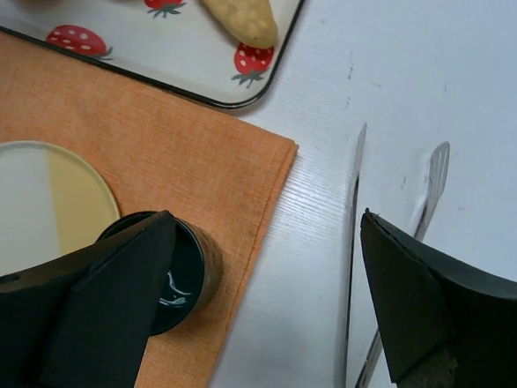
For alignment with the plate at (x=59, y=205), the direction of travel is left.
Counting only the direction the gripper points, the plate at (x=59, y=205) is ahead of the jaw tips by 11.0 centimeters.
